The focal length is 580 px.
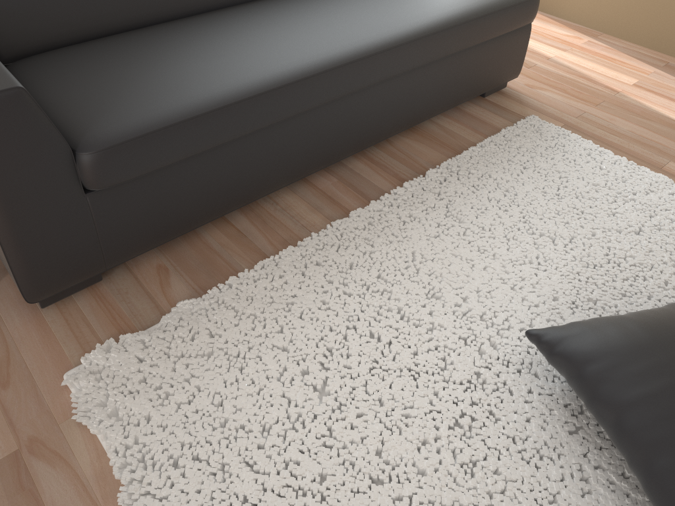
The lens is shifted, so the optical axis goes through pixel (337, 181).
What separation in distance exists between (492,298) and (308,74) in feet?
2.78

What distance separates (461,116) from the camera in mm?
2500

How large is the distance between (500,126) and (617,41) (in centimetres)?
130

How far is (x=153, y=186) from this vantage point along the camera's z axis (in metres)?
1.58

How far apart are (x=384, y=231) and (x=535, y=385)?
2.10 ft

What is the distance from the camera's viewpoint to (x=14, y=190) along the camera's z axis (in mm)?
1317

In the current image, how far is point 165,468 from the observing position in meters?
1.20

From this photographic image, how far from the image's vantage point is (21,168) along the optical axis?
1.30 meters

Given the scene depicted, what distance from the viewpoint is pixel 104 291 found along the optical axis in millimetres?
1629

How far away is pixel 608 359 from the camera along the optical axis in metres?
1.27

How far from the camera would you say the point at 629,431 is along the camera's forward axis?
116cm

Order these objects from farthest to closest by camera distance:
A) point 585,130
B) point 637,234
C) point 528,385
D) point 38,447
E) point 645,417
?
point 585,130
point 637,234
point 528,385
point 38,447
point 645,417

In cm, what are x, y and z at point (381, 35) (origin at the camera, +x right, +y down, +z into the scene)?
(15, -50, 197)

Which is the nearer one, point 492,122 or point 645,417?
point 645,417

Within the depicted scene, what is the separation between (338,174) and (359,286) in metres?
0.59

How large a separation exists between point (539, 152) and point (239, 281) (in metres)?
1.27

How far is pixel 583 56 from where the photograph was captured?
306 centimetres

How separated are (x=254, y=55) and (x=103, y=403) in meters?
1.05

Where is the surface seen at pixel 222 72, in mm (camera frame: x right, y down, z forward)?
(-336, -319, 1695)

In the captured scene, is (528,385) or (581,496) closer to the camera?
(581,496)

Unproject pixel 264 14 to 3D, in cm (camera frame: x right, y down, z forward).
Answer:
(-26, -60, 207)

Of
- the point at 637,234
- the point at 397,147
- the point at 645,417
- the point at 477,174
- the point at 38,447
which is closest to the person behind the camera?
the point at 645,417

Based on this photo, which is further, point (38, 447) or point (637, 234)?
point (637, 234)
